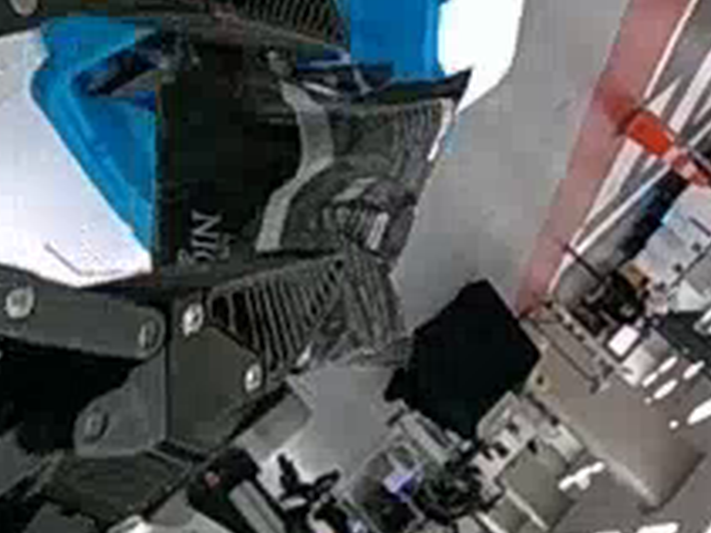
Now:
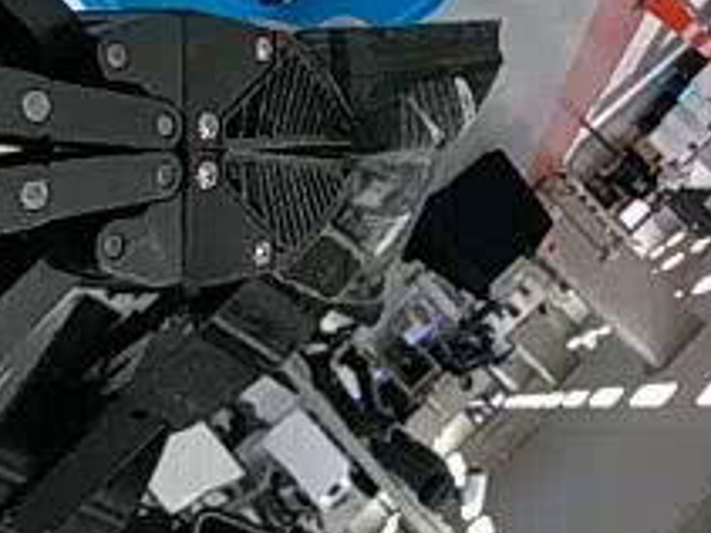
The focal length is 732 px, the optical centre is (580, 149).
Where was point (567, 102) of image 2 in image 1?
[551, 230]
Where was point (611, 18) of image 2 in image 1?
[592, 145]
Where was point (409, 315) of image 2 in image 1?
[391, 459]
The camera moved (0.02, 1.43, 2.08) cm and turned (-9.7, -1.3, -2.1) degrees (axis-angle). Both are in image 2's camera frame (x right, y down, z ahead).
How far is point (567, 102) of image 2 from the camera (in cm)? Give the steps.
Match in image 1: (551, 230)
Lens distortion: small
With the camera's turn undone = (551, 230) rotated by (9.7, 1.3, 2.1) degrees = (567, 105)
Shift in y = 105 - 102 = 3 px, too small to triangulate
Depth ≈ 610.7 cm
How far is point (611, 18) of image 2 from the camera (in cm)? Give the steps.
Match in image 1: (592, 145)
Lens distortion: small
With the camera's turn undone = (592, 145) rotated by (9.7, 1.3, 2.1) degrees = (611, 20)
Shift in y = 20 - 18 = 2 px, too small to triangulate
Depth ≈ 498.5 cm
